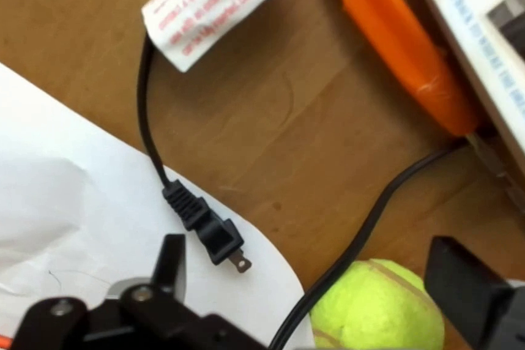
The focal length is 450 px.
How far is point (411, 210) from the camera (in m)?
0.221
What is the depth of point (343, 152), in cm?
20.7
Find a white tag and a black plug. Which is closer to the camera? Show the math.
White tag: at (196, 8), depth ≈ 15.4 cm
Black plug: at (221, 238), depth ≈ 22.0 cm
Depths: 15.4 < 22.0
Closer to the camera: white tag
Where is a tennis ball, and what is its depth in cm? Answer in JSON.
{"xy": [376, 312], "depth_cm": 19.9}
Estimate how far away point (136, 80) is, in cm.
19.8
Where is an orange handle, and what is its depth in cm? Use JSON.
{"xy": [373, 2], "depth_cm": 16.1}
